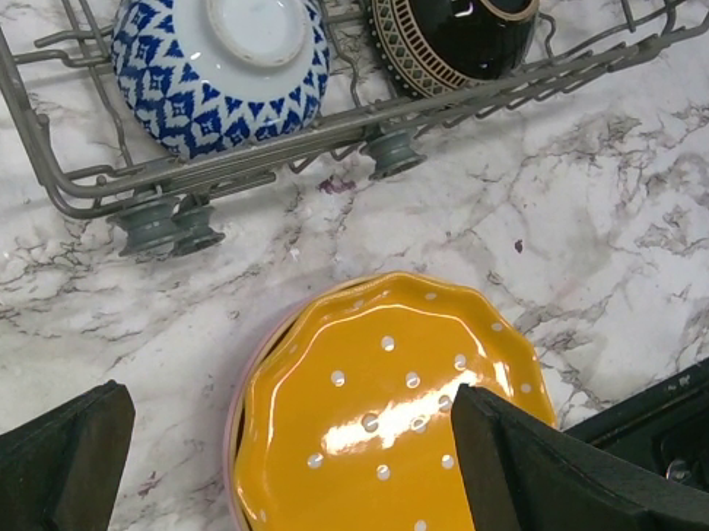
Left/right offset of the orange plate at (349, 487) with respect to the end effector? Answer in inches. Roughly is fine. That's 1in to the right.
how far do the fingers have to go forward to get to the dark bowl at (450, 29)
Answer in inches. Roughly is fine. Something like 10in.
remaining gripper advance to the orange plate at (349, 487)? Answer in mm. 54mm forward.
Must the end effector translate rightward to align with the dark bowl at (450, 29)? Yes
